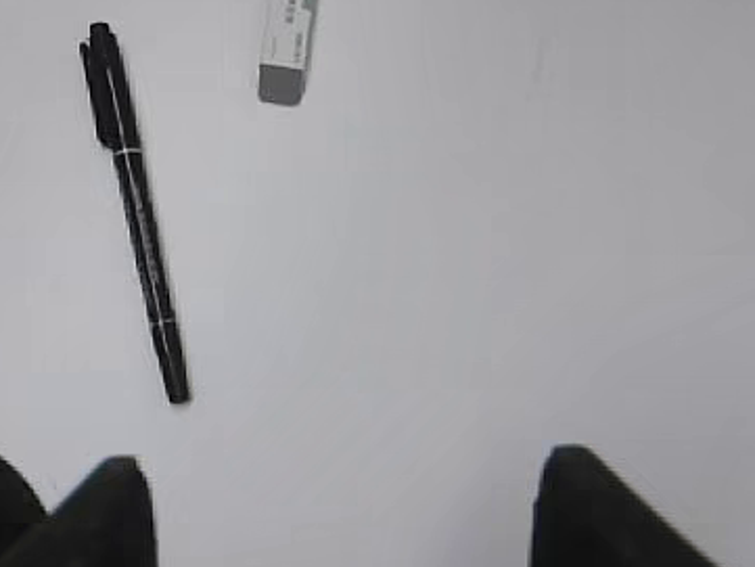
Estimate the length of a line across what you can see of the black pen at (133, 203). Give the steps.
Actual size ~ 13.5 cm
Edge pixels: (95, 26), (176, 402)
Size in pixels = sqrt((176 - 95)**2 + (402 - 26)**2) = 385 px
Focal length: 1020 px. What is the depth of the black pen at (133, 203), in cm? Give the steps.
Depth = focal length * actual size / size in pixels = 1020 * 13.5 / 385 = 35.8 cm
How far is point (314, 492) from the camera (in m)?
0.347
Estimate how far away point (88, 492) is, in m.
0.106
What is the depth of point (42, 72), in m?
0.366
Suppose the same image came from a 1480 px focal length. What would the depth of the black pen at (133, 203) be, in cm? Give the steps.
Depth = focal length * actual size / size in pixels = 1480 * 13.5 / 385 = 51.9 cm
